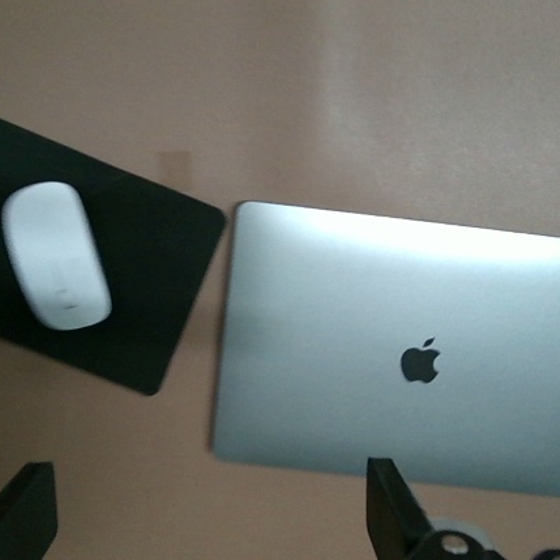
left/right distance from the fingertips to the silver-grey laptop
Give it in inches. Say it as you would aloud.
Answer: seven inches right
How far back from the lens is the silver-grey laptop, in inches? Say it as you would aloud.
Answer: sixteen inches
